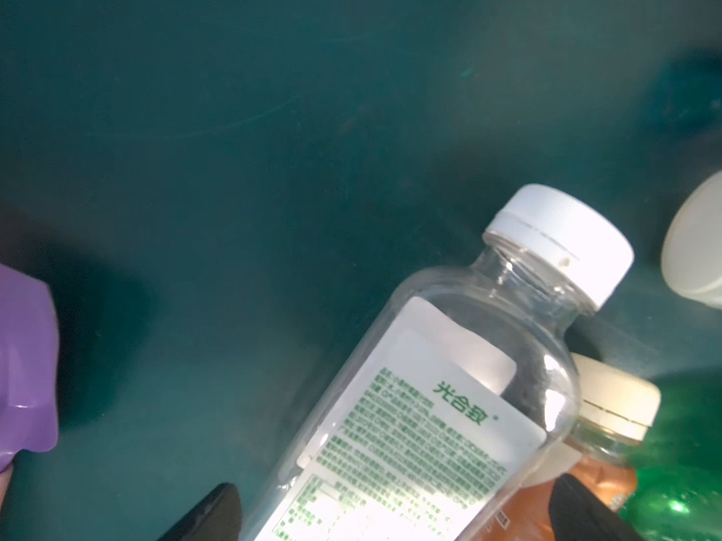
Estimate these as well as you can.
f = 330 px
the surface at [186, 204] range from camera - 5.6 inches.
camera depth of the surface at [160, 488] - 6.3 inches.
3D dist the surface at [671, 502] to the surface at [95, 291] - 9.4 inches.
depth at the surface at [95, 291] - 6.0 inches.
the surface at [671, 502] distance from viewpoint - 3.9 inches.
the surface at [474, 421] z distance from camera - 3.5 inches.
